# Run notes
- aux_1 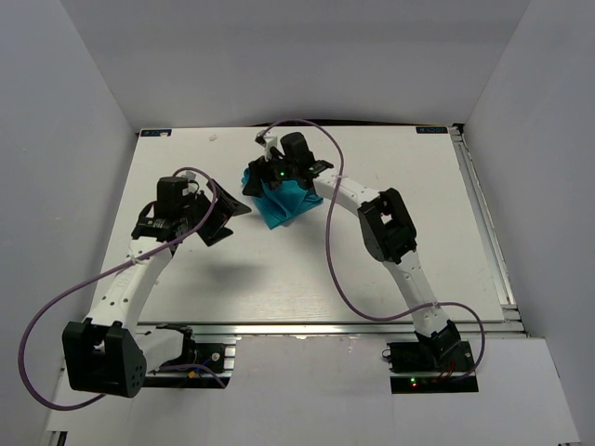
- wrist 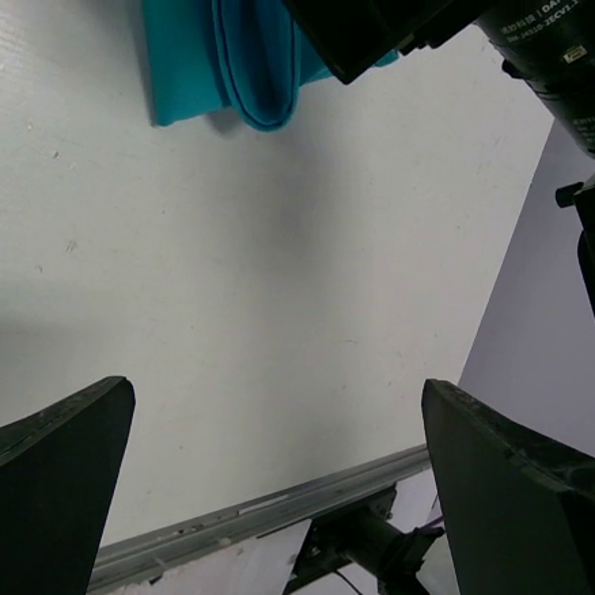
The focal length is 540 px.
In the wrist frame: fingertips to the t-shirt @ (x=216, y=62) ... 19.7 cm
